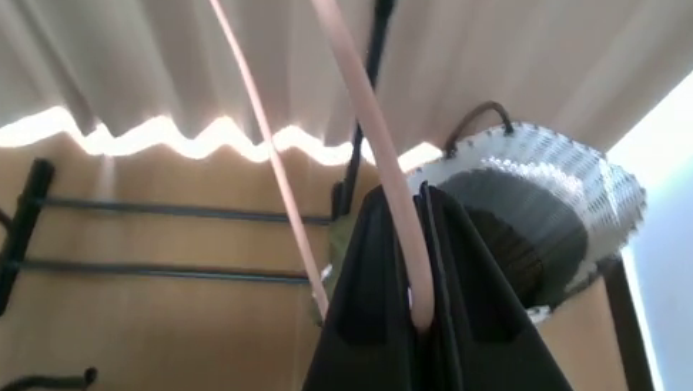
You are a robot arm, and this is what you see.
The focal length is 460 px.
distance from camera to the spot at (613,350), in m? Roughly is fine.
Roughly 1.08 meters from the viewpoint.
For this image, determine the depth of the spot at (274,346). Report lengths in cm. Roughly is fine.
The camera is 103 centimeters from the spot at (274,346).
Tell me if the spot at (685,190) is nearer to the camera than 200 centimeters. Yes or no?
yes
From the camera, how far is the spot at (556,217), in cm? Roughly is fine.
The depth is 91 centimeters.
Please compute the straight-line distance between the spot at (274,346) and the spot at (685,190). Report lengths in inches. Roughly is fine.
Just about 37 inches.
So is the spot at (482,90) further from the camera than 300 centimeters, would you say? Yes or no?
no
